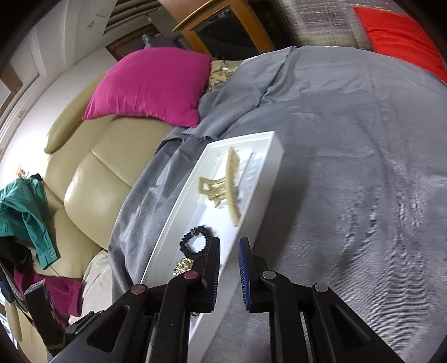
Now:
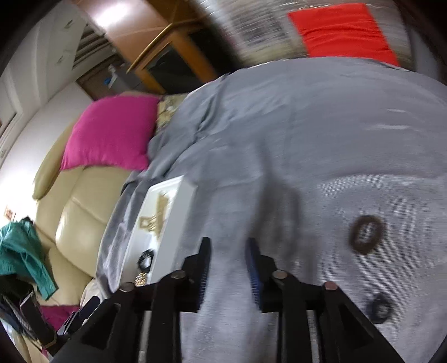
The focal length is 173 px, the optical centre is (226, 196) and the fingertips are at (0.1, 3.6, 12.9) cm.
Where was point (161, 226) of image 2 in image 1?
[233, 193]
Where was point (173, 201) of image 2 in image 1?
[262, 162]
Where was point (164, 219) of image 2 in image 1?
[236, 185]
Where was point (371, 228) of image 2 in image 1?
out of view
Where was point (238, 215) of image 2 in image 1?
[351, 194]
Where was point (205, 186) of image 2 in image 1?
[295, 152]
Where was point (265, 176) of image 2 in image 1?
[379, 155]
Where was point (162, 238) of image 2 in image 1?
[239, 209]
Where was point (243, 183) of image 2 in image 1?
[350, 157]
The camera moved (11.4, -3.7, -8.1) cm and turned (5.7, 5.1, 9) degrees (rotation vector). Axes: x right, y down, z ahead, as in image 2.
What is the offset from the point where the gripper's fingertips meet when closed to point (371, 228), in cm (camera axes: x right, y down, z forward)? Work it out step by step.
Same point in image 1: out of view, so can't triangulate
Estimated depth ≈ 14.2 cm
Right of the camera ≈ 16.5 cm
Down from the camera ≈ 3.6 cm
From the fingertips = (right, down, depth) - fingertips = (16.5, 3.6, 14.2) - (0.1, 3.6, 12.9) = (16.4, 0.0, 1.3) cm
Between the fingers? no
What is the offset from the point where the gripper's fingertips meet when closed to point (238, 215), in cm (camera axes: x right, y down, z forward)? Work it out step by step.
Same point in image 1: (351, 194)
Lens distortion: too large to triangulate
Estimated depth ≈ 25.7 cm
Right of the camera = (x - centre x) * depth / focal length = (238 - 226) * 25.7 / 173 = 1.8 cm
Down from the camera = (y - centre y) * depth / focal length = (215 - 196) * 25.7 / 173 = 2.8 cm
From the fingertips = (right, down, depth) - fingertips = (1.8, 2.8, 25.7) - (0.1, 3.6, 12.9) = (1.7, -0.8, 12.8) cm
Between the fingers? no
